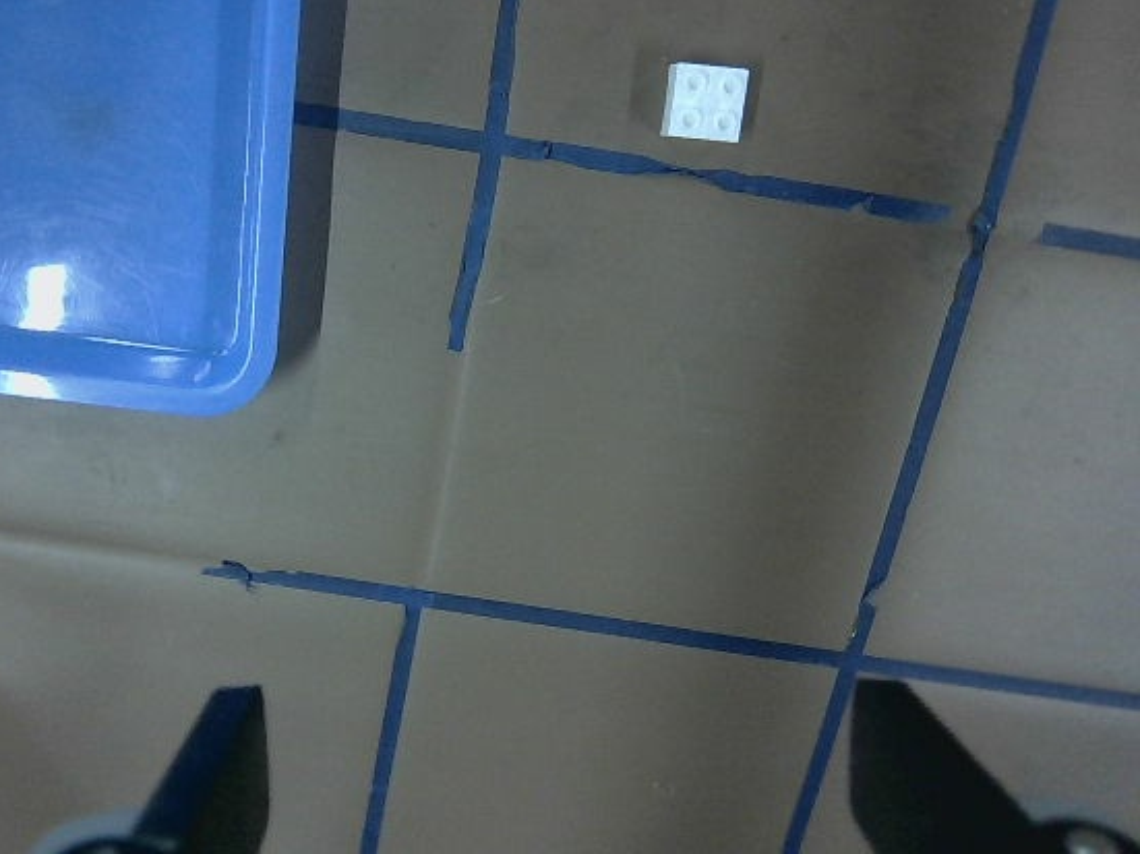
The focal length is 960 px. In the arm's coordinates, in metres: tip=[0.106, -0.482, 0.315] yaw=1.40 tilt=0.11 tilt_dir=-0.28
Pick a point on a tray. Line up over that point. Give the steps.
Tray: at (42, 131)
Where the gripper would land: (516, 345)
Offset right in the image ≈ -0.220 m
Offset up in the image ≈ 0.106 m
Image right, in the arm's axes = (cos(yaw), sin(yaw)) = (cos(1.40), sin(1.40)) = (0.170, 0.985)
Image up, in the arm's axes = (-sin(yaw), cos(yaw)) = (-0.985, 0.170)
Move = offset right * image right + offset up * image up = -0.220 * (0.170, 0.985) + 0.106 * (-0.985, 0.170) = (-0.142, -0.199) m
Goal = tip + move = (0.106, -0.482) + (-0.142, -0.199) = (-0.036, -0.681) m
Distance to move = sqrt((-0.142)^2 + (-0.199)^2) = 0.244 m
Lined up already (within 0.02 m)? 0.244 >= 0.02, so no
